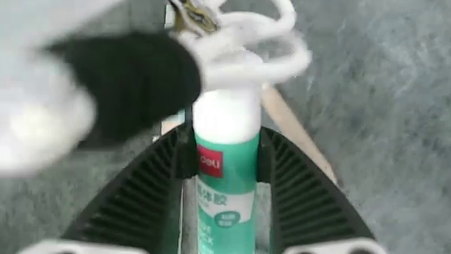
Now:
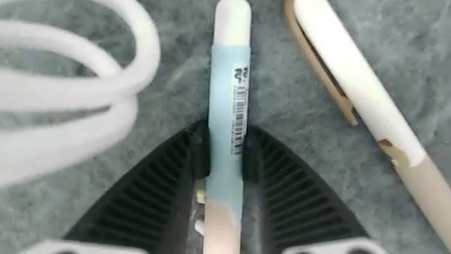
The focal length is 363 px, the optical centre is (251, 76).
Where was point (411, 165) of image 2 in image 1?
[264, 90]
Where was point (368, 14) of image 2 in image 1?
[239, 10]
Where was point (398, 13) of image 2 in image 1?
[255, 9]
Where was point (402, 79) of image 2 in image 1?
[260, 46]
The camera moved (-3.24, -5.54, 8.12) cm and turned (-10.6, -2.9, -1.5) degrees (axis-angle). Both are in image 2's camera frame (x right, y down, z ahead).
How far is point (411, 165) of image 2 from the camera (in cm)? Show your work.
Same point in image 1: (264, 90)
Lens distortion: small
Without the rotation = (264, 90) rotated by (10.6, 2.9, 1.5) degrees = (283, 23)
Parallax in y = 23 − 165 = -142 px
Pixels from centre = 23 − 76 = -53 px
Depth = (focal length × move down − pixels from centre × move ahead) ÷ parallax = (363 × (-5.54) − (-53) × 8.12) ÷ (-142) = (-2011.02 − (-430.36)) ÷ (-142) = -1580.66 ÷ (-142) = 11.1 cm
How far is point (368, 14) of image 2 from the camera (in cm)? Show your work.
Same point in image 1: (239, 10)
Lens distortion: small
Without the rotation = (239, 10) rotated by (10.6, 2.9, 1.5) degrees = (260, -63)
Parallax in x = 260 − 368 = -108 px
Pixels from centre = 260 − 251 = 9 px
Depth = (focal length × move right − pixels from centre × move ahead) ÷ parallax = (363 × (-3.24) − 9 × 8.12) ÷ (-108) = (-1176.12 − 73.08) ÷ (-108) = -1249.2 ÷ (-108) = 11.6 cm
